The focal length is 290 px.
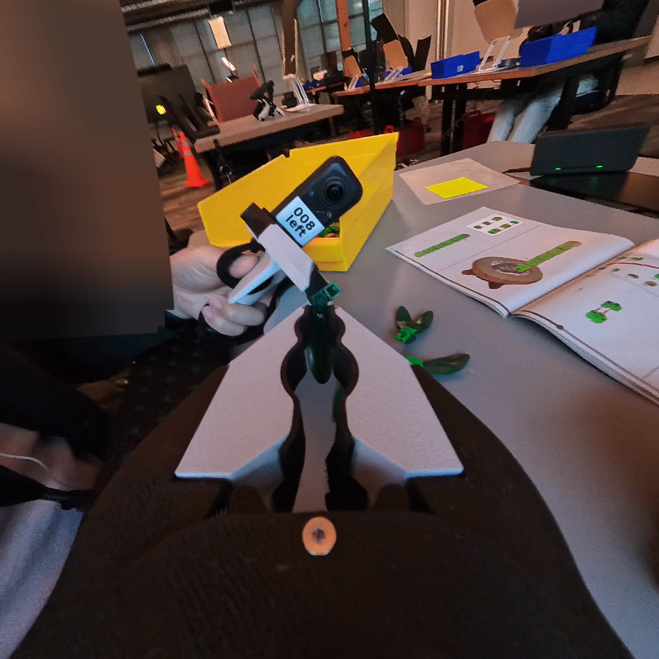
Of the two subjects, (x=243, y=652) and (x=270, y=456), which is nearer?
(x=243, y=652)

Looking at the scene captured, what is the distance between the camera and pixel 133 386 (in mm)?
263

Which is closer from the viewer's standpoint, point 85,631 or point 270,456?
point 85,631

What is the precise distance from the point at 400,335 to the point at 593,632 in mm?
219

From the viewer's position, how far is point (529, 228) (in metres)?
0.376

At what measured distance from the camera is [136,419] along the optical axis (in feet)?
0.758

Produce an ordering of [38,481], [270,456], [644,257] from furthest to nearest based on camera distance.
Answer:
1. [644,257]
2. [38,481]
3. [270,456]

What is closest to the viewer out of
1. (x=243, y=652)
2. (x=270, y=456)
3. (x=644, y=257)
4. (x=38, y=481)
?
(x=243, y=652)

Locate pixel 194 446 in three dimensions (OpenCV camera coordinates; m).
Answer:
(-0.032, 0.028, 0.069)

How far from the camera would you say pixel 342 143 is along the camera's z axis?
532mm

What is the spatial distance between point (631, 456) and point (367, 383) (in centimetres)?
18.8

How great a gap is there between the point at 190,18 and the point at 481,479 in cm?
768.6

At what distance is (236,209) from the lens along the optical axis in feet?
1.466

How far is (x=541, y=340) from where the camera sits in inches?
9.48

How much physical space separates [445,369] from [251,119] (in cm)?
228.6

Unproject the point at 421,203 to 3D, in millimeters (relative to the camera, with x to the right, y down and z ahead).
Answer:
(162, -222, 515)

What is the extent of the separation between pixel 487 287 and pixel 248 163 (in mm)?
1752

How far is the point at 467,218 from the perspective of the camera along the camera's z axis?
43.5 cm

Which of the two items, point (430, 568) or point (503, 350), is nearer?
point (430, 568)

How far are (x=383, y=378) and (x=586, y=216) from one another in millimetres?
448

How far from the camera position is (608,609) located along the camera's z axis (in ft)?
0.412

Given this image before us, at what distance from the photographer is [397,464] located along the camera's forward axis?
6.5 centimetres

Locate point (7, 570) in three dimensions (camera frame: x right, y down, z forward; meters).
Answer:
(-0.190, 0.142, 0.165)
